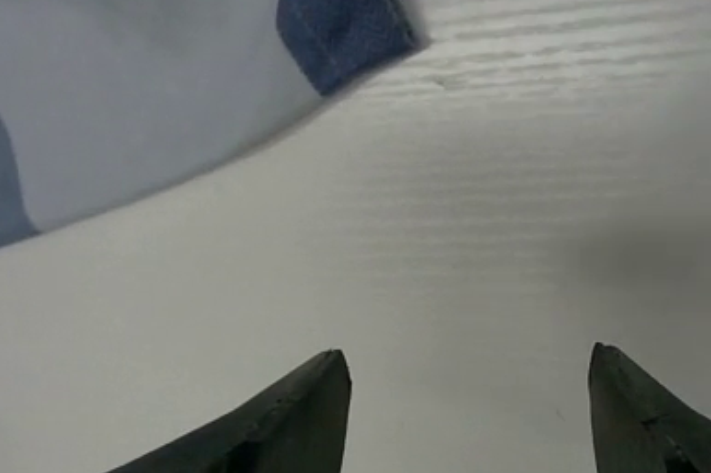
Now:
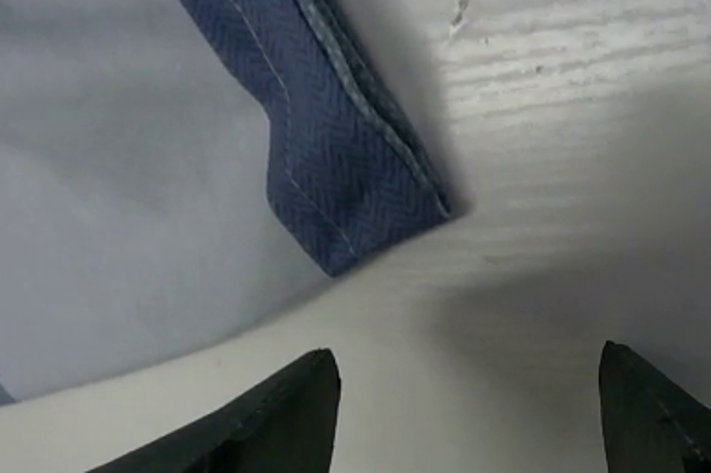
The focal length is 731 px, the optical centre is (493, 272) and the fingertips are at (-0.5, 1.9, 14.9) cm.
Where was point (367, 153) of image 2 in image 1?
out of view
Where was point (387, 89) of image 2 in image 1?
out of view
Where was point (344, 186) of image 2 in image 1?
[335, 17]
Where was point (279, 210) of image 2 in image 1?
[284, 37]
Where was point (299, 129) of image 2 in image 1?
out of view
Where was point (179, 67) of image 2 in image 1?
out of view
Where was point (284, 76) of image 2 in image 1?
out of view
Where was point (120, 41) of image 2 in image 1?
out of view
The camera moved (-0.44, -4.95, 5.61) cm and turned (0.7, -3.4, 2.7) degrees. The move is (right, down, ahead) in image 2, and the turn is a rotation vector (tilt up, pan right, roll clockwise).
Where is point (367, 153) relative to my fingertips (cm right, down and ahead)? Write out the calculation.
In image 1: out of view, so can't triangulate
Depth by eye ≈ 14.4 cm
Right of the camera = (x - centre x) · depth / focal length = (367 - 493) · 14.4 / 731 = -2.5 cm
Down from the camera = (y - centre y) · depth / focal length = (153 - 272) · 14.4 / 731 = -2.3 cm
Offset = (right, down, depth) - fingertips = (-2.5, -2.3, 14.4) - (-0.5, 1.9, 14.9) = (-2.0, -4.2, -0.5) cm
Between the fingers? no
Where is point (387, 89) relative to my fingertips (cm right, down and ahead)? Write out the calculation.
In image 1: out of view, so can't triangulate
Depth by eye ≈ 14.8 cm
Right of the camera = (x - centre x) · depth / focal length = (387 - 493) · 14.8 / 731 = -2.1 cm
Down from the camera = (y - centre y) · depth / focal length = (89 - 272) · 14.8 / 731 = -3.7 cm
Offset = (right, down, depth) - fingertips = (-2.1, -3.7, 14.8) - (-0.5, 1.9, 14.9) = (-1.6, -5.6, -0.1) cm
Between the fingers? no
